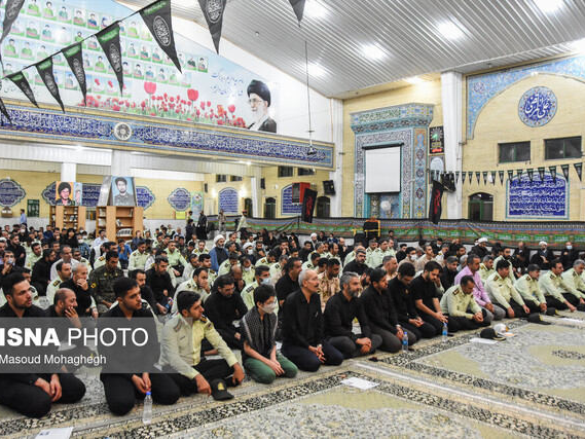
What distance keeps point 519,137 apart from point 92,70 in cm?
1087

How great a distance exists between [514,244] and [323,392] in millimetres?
8951

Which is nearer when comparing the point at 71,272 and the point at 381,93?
the point at 71,272

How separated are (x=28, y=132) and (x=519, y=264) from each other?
1063 cm

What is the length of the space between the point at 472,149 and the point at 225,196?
35.0ft

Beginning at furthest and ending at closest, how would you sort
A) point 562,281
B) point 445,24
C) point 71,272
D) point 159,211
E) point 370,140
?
point 159,211 → point 370,140 → point 445,24 → point 562,281 → point 71,272

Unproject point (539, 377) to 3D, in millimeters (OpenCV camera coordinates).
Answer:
(1880, 1206, 3567)

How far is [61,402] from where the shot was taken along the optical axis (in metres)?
2.94

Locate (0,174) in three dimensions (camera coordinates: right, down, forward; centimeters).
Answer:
(-983, -152, 1575)

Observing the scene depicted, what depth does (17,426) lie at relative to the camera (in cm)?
261

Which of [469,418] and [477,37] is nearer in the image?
[469,418]

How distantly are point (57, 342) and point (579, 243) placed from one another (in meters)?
9.92

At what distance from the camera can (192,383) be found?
10.1ft

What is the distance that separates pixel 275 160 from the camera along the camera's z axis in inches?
571

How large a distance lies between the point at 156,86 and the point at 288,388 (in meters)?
10.9

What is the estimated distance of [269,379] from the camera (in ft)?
10.9

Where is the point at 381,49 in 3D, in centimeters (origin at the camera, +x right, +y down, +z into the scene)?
(237, -449, 1238)

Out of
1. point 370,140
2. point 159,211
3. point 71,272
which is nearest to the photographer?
point 71,272

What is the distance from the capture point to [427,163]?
13442 mm

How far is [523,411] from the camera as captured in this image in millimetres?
2912

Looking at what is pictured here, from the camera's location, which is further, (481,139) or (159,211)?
(159,211)

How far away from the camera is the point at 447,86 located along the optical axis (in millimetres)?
12637

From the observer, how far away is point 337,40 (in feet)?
41.1
